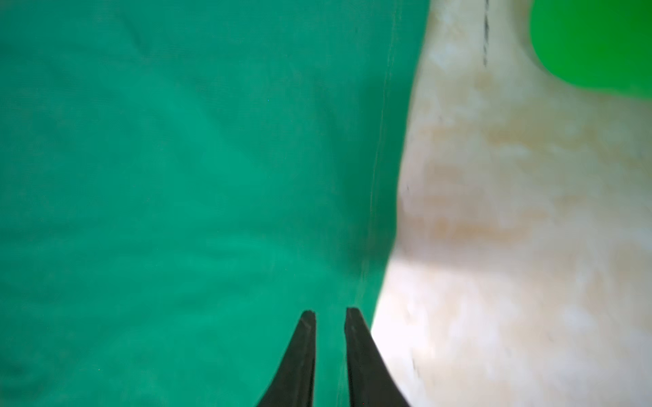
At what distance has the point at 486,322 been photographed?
13.1 centimetres

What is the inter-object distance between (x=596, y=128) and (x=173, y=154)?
236 mm

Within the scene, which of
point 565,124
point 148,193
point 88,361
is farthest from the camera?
point 88,361

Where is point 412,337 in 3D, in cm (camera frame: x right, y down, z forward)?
(5.0, 7.8, 13.7)

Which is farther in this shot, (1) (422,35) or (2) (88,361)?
(2) (88,361)

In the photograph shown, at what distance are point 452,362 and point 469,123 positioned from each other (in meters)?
0.129

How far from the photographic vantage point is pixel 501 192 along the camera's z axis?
12.5cm

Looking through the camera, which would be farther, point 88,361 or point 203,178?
point 88,361

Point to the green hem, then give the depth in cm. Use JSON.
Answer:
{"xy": [379, 141], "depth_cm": 12.9}

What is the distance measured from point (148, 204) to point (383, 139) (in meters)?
0.153

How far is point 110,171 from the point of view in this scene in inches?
5.90

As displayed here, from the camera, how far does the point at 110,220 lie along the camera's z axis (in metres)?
0.152

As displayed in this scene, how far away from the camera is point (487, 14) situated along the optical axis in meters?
0.120

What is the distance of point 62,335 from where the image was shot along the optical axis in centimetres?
16.7

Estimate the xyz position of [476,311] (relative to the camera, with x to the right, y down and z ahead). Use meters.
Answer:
(0.085, 0.061, 0.131)

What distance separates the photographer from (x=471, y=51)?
4.82 inches

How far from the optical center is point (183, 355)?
156mm

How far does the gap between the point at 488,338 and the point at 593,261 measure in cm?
6.7
